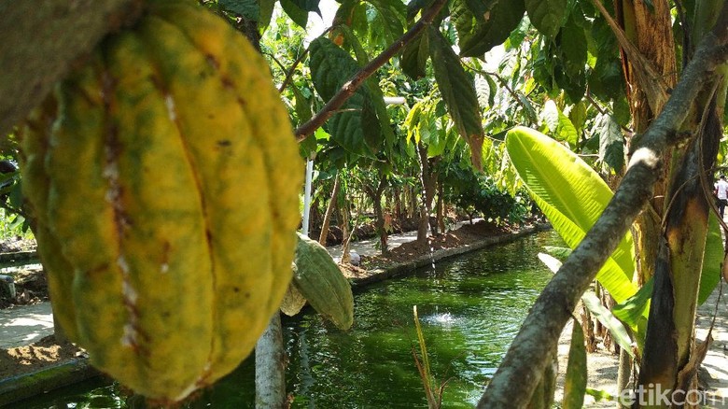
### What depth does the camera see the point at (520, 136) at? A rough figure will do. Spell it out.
two hundred eighty-five centimetres

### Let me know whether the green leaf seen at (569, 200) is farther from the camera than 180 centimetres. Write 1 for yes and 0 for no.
1

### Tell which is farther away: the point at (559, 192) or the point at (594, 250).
the point at (559, 192)

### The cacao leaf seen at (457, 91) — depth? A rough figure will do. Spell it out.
two hundred seventeen centimetres

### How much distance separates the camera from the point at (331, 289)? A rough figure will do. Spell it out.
two hundred twenty-four centimetres

